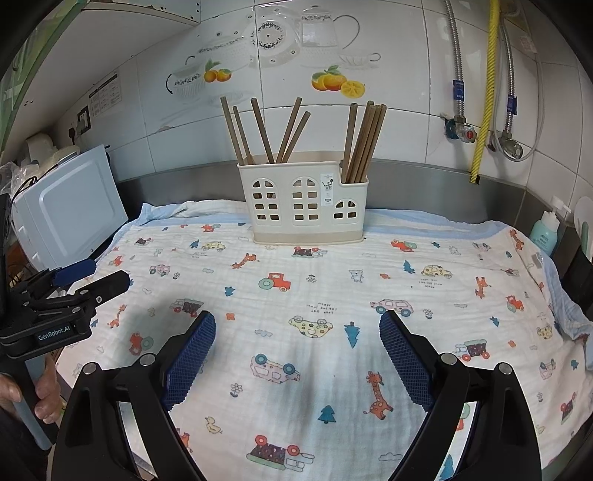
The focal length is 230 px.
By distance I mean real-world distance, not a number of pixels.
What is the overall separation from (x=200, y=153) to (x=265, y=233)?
277 mm

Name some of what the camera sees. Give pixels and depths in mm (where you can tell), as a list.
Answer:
- white microwave [70, 207]
- cream plastic utensil holder [304, 202]: 338 mm
- blue bottle [545, 231]

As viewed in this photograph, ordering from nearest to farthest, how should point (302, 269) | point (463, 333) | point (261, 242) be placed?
1. point (463, 333)
2. point (302, 269)
3. point (261, 242)

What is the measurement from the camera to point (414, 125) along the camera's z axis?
1.162 feet

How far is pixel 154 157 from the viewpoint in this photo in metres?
0.484

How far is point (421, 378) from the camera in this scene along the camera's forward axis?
0.062 metres

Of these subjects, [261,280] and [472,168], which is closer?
[261,280]

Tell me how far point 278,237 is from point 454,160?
407 millimetres

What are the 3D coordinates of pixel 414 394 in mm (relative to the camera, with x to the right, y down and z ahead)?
(43, 52, 63)

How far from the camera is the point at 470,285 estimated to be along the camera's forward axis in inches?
10.72

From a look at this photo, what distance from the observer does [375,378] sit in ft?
0.642

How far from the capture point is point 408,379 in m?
0.071

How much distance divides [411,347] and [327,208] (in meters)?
0.288

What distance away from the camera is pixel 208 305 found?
11.43 inches

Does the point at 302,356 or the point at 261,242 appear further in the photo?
the point at 261,242

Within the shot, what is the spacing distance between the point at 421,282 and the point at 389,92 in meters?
0.347

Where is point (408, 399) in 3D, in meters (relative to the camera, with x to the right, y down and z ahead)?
(0.111, 0.146, 0.170)

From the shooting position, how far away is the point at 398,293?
28.3 cm
